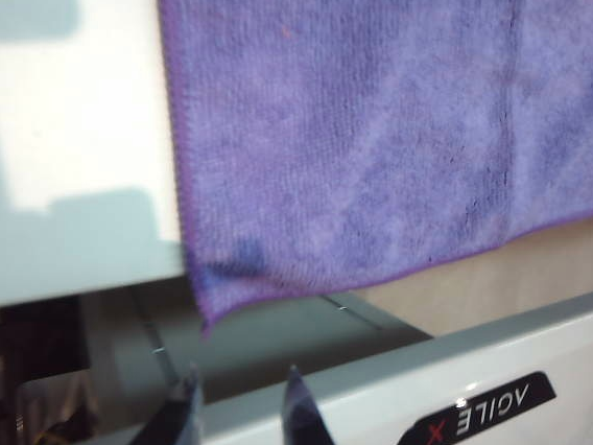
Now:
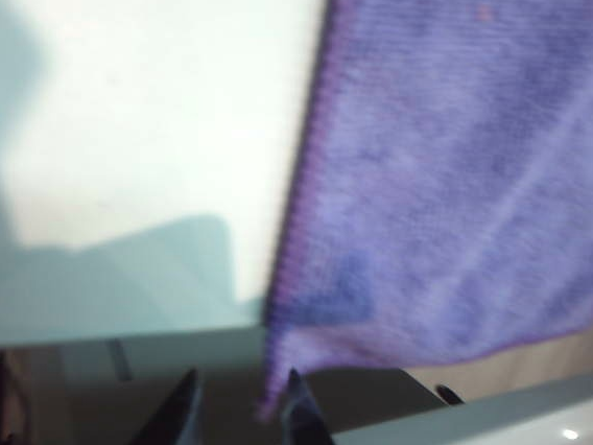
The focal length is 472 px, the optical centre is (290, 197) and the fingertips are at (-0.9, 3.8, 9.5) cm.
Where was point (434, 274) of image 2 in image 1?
[311, 216]
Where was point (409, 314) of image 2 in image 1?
[299, 248]
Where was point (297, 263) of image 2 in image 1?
[193, 224]
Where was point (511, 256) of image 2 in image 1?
[388, 194]
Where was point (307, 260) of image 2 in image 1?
[201, 220]
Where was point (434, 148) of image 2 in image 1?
[282, 128]
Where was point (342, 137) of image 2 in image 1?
[202, 135]
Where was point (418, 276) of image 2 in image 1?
[297, 219]
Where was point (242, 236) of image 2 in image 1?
[159, 203]
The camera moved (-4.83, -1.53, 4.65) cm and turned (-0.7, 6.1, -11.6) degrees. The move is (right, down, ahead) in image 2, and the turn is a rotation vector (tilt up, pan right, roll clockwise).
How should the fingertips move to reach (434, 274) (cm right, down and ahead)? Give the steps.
Same point in image 1: (311, 216)
Lens distortion: small
Corrected for the turn = (311, 216) rotated by (0.7, -6.1, 11.6) degrees = (257, 209)
Shift in x = 257 - 434 = -177 px
Pixels from centre = 257 - 290 = -33 px
Depth = (focal length * move right - pixels from centre * move ahead) / shift = (472 * (-4.83) - (-33) * 4.65) / (-177) = (-2279.76 - (-153.45)) / (-177) = -2126.31 / (-177) = 12.0 cm
Right of the camera = (x - centre x) * depth / focal length = (434 - 290) * 12.0 / 472 = 3.7 cm
Down from the camera = (y - centre y) * depth / focal length = (274 - 197) * 12.0 / 472 = 2.0 cm
From the fingertips = (right, down, depth) - fingertips = (3.7, 2.0, 12.0) - (-0.9, 3.8, 9.5) = (4.6, -1.8, 2.5) cm
Between the fingers? no
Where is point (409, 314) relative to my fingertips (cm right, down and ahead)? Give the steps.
Same point in image 1: (299, 248)
Lens distortion: small
Corrected for the turn = (299, 248) rotated by (0.7, -6.1, 11.6) degrees = (239, 238)
Shift in x = 239 - 409 = -170 px
Pixels from centre = 239 - 290 = -51 px
Depth = (focal length * move right - pixels from centre * move ahead) / shift = (472 * (-4.83) - (-51) * 4.65) / (-170) = (-2279.76 - (-237.15)) / (-170) = -2042.61 / (-170) = 12.0 cm
Right of the camera = (x - centre x) * depth / focal length = (409 - 290) * 12.0 / 472 = 3.0 cm
Down from the camera = (y - centre y) * depth / focal length = (314 - 197) * 12.0 / 472 = 3.0 cm
From the fingertips = (right, down, depth) - fingertips = (3.0, 3.0, 12.0) - (-0.9, 3.8, 9.5) = (3.9, -0.8, 2.5) cm
Between the fingers? no
